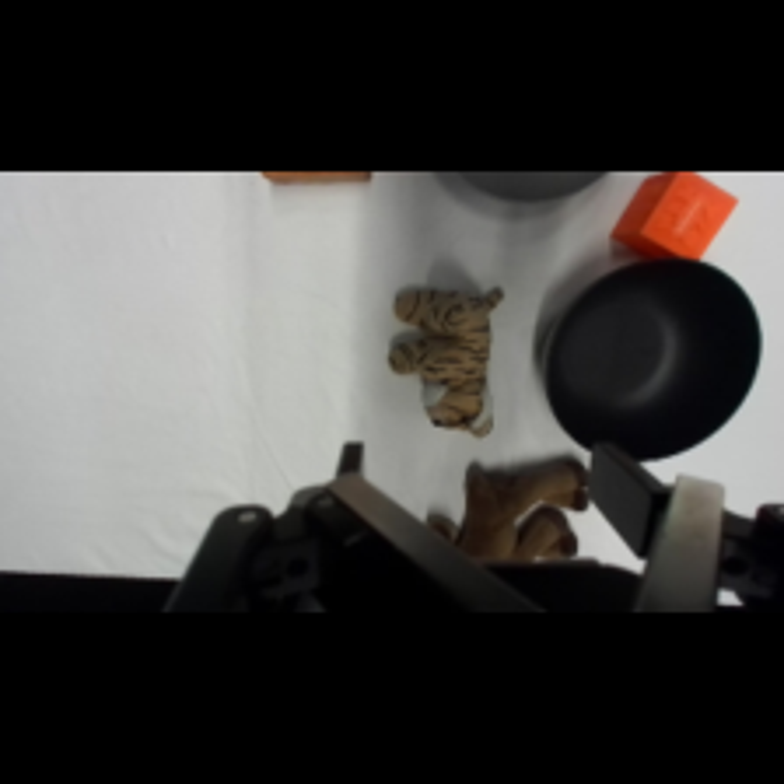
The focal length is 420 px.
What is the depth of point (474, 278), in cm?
40.7
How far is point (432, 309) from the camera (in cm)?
38.2
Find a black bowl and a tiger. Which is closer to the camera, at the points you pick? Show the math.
Black bowl: at (652, 362), depth ≈ 42.6 cm
Tiger: at (446, 355), depth ≈ 38.1 cm
Comparison: 38.1 < 42.6
Answer: tiger
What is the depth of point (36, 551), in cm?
50.6
